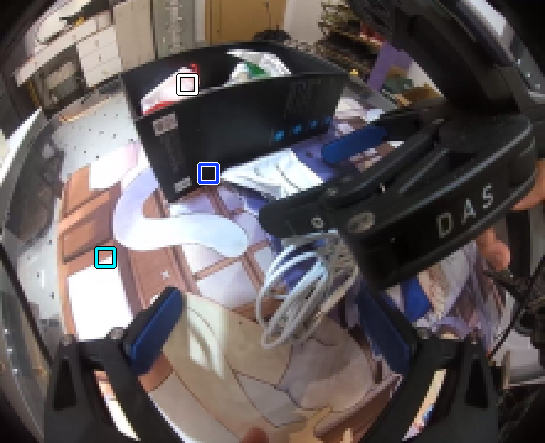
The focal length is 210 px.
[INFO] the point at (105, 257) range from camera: 11.4 cm
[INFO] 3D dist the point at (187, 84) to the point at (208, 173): 8.3 cm
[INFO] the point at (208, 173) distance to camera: 14.5 cm
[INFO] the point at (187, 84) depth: 13.3 cm
